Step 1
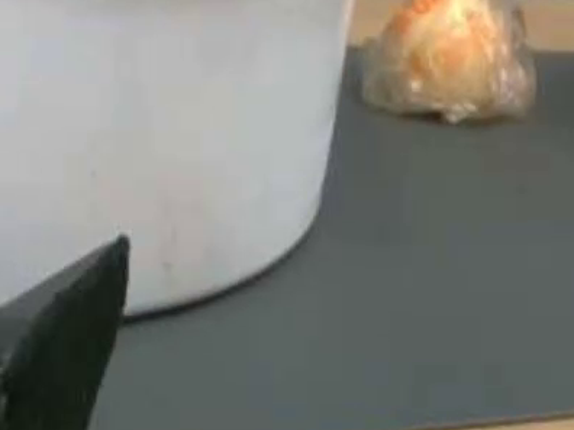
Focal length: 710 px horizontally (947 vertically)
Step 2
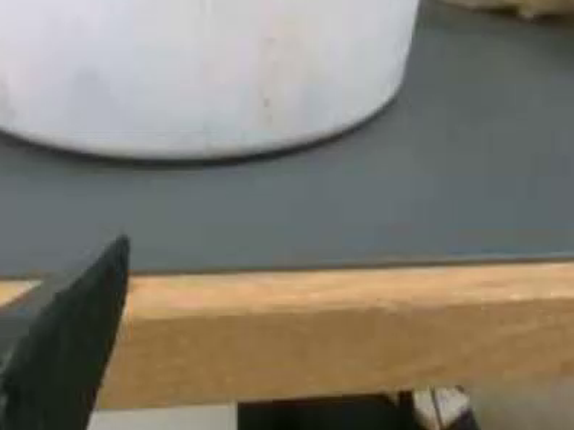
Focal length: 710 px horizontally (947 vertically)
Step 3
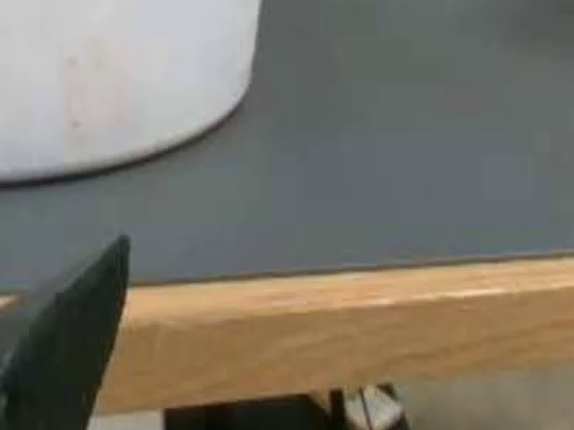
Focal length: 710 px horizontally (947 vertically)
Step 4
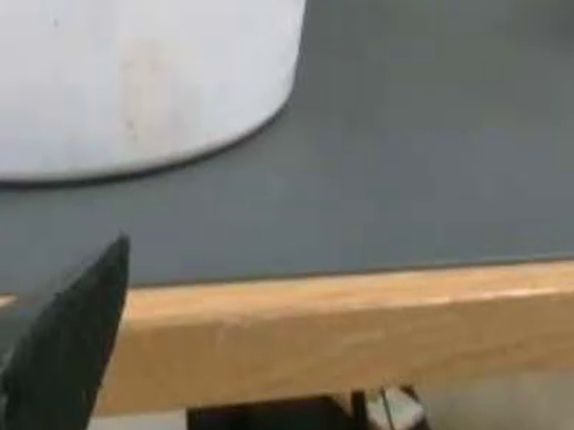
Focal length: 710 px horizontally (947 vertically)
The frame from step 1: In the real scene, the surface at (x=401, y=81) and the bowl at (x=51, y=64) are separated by 25.7 cm, point to point.
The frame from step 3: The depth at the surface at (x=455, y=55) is 40.4 cm.
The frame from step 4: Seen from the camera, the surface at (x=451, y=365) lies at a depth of 22.9 cm.
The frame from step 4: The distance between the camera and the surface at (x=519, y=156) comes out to 29.6 cm.
